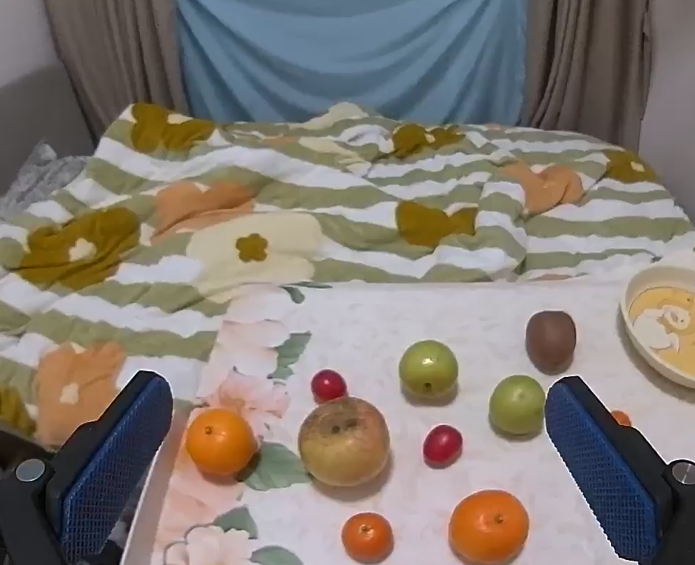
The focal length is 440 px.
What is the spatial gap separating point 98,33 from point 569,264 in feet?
5.390

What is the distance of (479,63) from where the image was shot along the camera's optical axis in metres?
1.445

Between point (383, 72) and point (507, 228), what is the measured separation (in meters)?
0.960

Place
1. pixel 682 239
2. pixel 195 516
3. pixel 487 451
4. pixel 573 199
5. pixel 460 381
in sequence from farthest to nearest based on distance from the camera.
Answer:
pixel 573 199 > pixel 682 239 > pixel 460 381 > pixel 487 451 > pixel 195 516

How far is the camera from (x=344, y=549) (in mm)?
284

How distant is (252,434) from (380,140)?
1037 millimetres

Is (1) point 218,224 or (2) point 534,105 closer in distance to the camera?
(1) point 218,224

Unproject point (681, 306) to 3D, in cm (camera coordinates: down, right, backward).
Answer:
(3.8, 41.4, -43.6)

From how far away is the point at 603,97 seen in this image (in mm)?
1319

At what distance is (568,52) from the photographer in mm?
1209

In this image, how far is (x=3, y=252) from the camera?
2.453ft

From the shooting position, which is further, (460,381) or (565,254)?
(565,254)

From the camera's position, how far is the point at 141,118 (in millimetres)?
1076

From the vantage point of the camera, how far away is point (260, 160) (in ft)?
3.300

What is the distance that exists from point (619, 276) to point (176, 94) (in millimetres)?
1490

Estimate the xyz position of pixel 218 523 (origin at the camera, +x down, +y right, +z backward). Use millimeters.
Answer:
(198, -105, -312)

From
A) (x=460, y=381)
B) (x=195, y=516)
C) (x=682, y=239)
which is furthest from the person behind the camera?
(x=682, y=239)

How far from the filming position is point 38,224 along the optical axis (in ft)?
2.829

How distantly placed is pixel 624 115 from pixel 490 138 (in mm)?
584

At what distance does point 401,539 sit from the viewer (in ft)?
0.974

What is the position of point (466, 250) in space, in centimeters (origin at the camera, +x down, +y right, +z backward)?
(-5.7, 21.4, -77.9)

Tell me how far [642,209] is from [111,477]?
1.149m

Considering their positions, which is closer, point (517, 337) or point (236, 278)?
point (517, 337)
